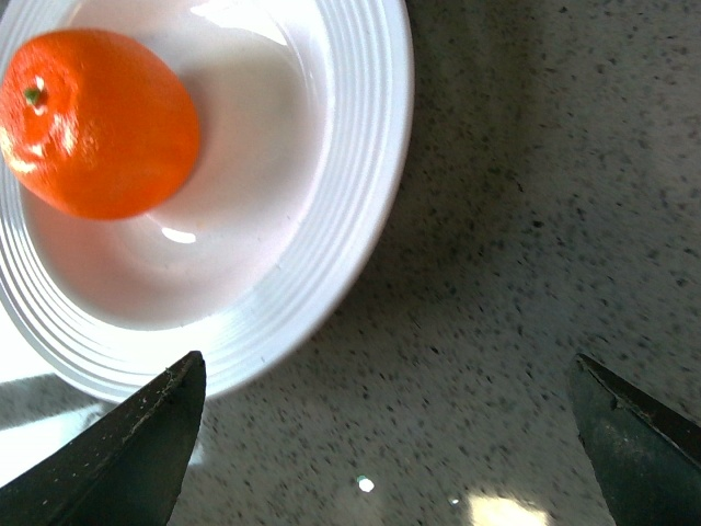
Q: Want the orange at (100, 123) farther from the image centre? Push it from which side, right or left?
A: right
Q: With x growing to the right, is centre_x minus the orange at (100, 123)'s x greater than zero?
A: yes
